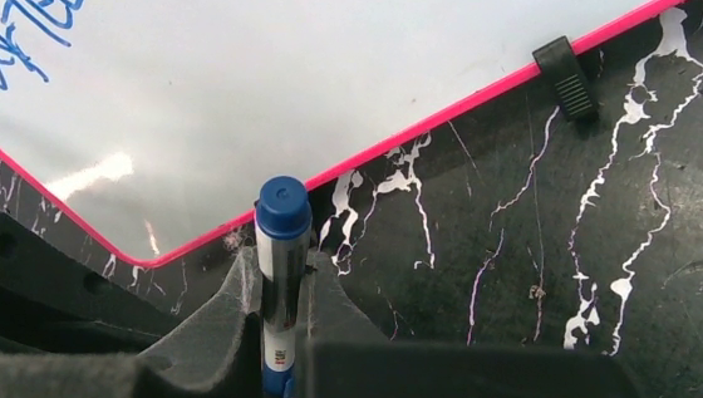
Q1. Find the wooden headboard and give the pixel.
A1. There isn't a wooden headboard in this view.

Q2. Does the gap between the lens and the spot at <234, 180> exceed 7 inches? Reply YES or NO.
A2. YES

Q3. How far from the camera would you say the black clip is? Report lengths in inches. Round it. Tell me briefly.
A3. Maybe 8 inches.

